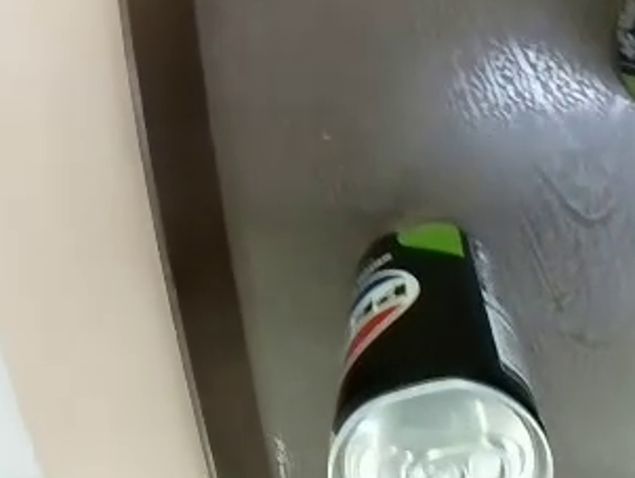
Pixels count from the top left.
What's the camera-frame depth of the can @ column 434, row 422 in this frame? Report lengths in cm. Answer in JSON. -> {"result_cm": 16.2}
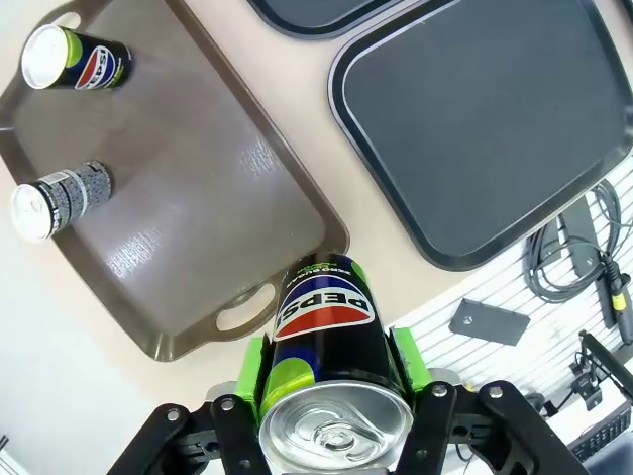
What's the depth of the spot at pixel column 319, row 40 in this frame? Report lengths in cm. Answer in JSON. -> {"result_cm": 30.8}
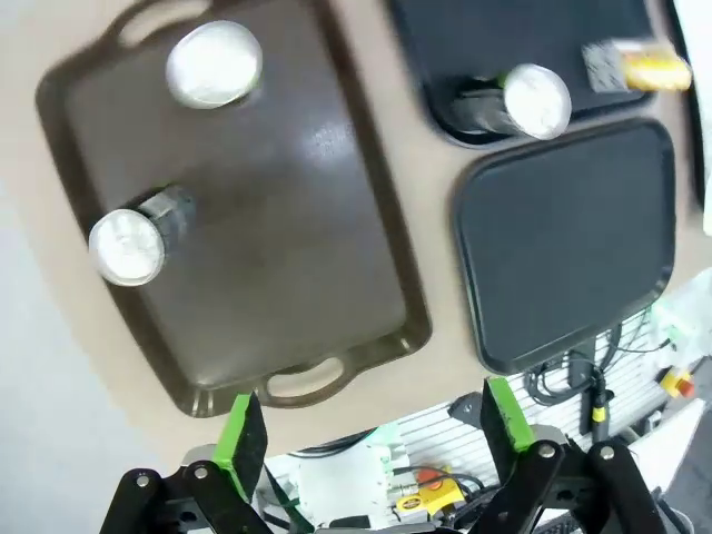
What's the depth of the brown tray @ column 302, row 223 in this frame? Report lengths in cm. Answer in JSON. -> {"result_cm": 36.4}
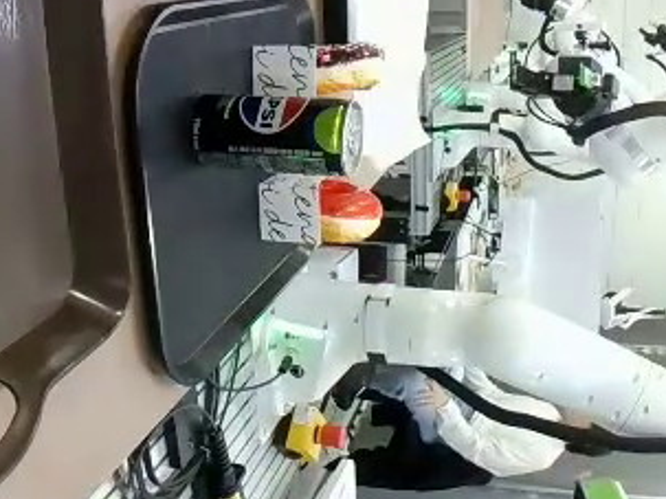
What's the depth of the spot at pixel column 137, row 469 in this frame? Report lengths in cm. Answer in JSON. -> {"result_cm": 76.8}
